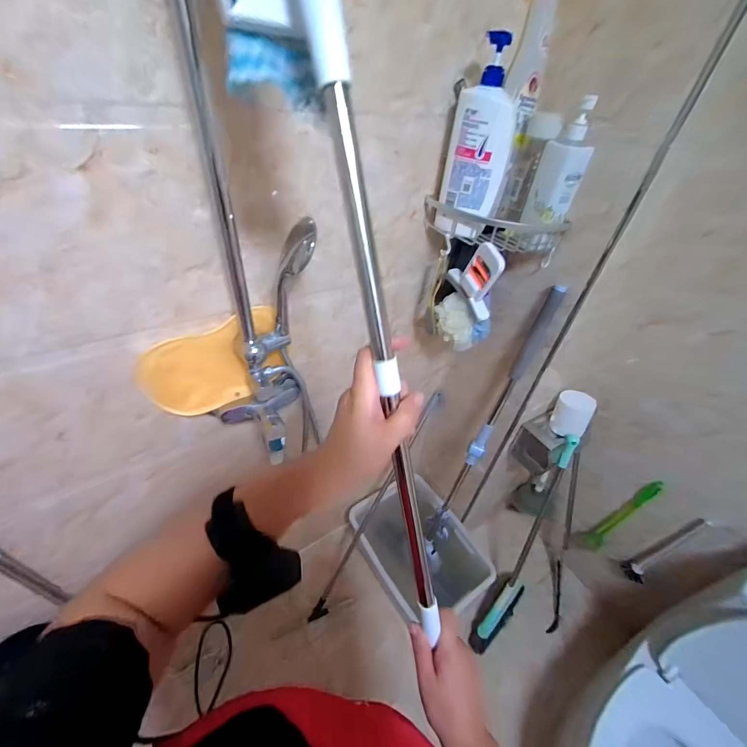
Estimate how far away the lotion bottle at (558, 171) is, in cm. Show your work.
Opposite edges: (591, 94), (531, 250)
Real span ≈ 29.8 cm
Apparent span = √((591 − 531)² + (250 − 94)²) = 167 px
Focal length ≈ 350 px
Distance = focal length × real span ÷ apparent span = 350 × 29.8 ÷ 167 = 62.5 cm
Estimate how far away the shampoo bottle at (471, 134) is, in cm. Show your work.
Opposite edges: (504, 30), (462, 238)
Real span ≈ 37.4 cm
Apparent span = √((504 − 462)² + (238 − 30)²) = 212 px
Distance = focal length × real span ÷ apparent span = 350 × 37.4 ÷ 212 = 61.7 cm
